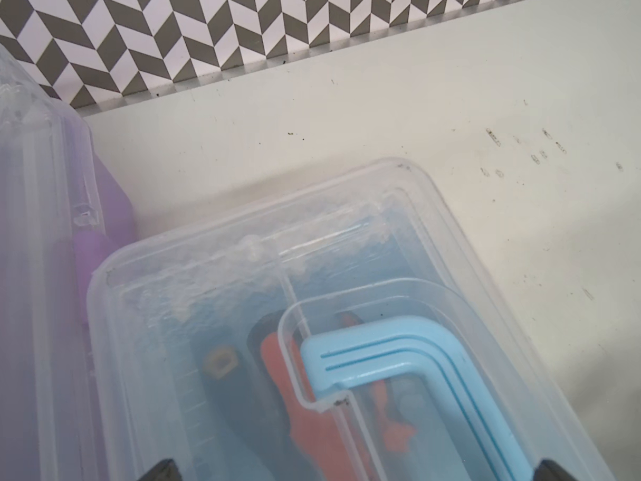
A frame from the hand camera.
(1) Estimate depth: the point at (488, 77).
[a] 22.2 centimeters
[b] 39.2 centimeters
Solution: b
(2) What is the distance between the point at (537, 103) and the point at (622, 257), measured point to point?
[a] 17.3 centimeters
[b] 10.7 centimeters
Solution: a
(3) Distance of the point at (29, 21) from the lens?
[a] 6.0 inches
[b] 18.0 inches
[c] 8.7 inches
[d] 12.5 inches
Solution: d
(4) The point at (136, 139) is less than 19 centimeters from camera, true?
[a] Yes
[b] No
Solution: b
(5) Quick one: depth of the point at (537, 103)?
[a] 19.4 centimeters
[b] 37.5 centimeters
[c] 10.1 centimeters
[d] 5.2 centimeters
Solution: b
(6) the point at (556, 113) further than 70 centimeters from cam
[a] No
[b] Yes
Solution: a
